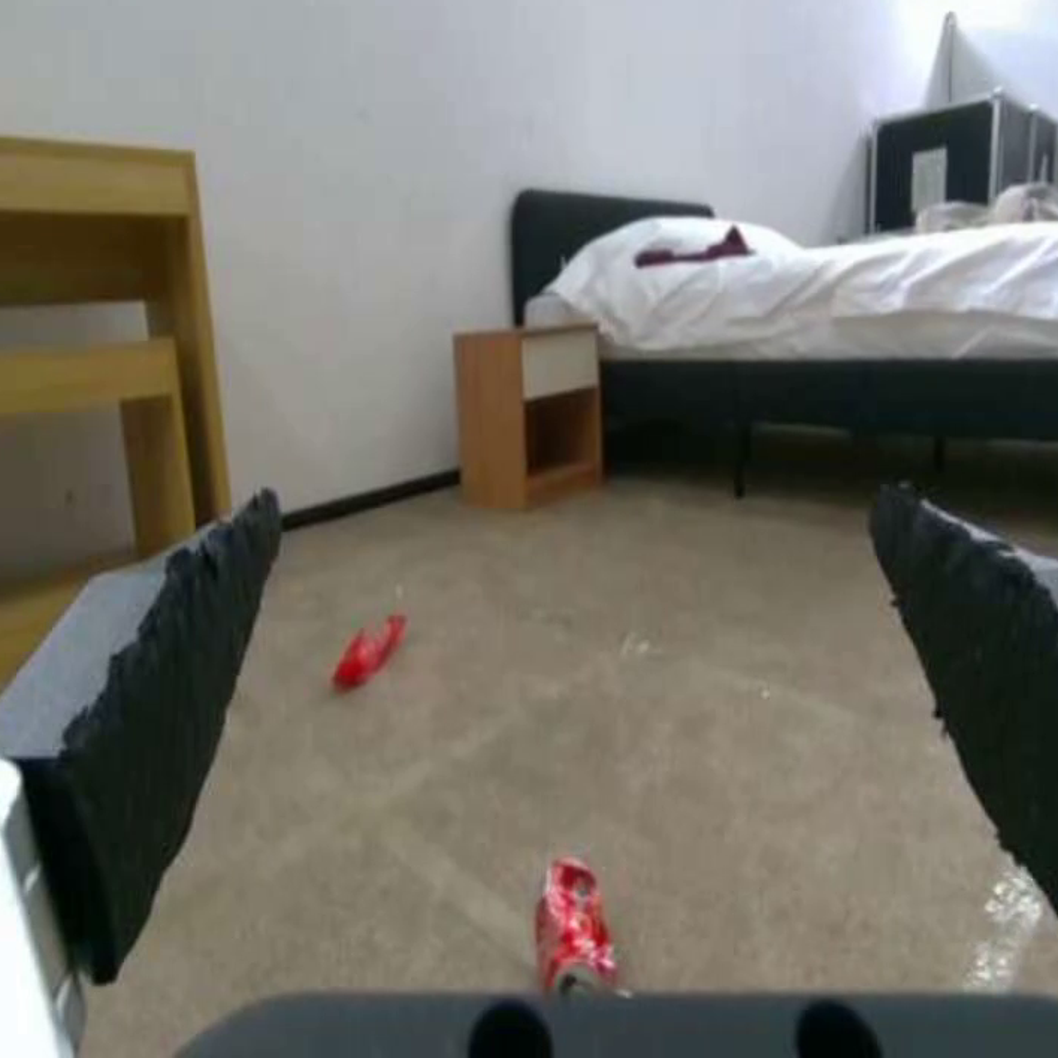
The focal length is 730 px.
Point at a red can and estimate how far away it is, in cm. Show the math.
Pixel: (571, 928)
Edge pixels: (536, 927), (606, 922)
Size in pixels = √((606 - 536)² + (927 - 922)²) = 70 px
Physical size ≈ 6.8 cm
Depth = focal length × physical size / size in pixels = 730 × 6.8 / 70 = 70.9 cm
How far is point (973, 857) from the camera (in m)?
0.82
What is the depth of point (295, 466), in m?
2.34
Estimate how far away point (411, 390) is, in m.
2.63
